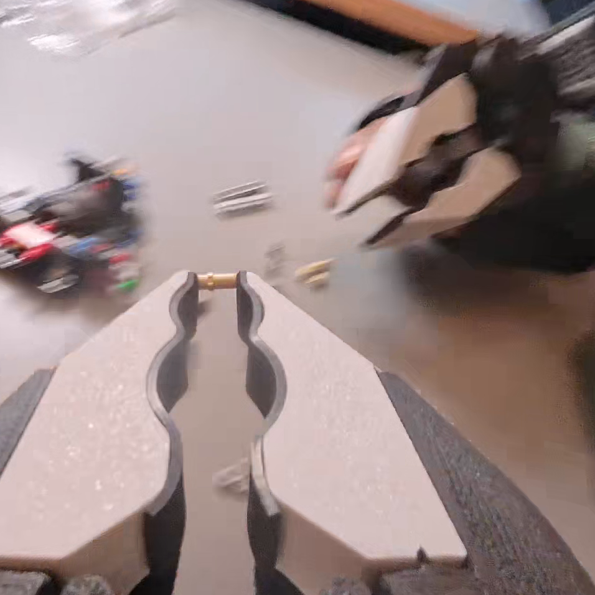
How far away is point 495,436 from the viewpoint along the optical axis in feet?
1.025

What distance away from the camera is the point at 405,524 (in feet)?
0.229

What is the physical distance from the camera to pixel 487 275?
429 mm

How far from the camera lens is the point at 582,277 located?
1.575 ft

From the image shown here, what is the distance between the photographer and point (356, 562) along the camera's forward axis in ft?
0.210

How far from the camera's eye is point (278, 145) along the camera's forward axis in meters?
0.459

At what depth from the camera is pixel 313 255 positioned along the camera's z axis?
0.370 metres
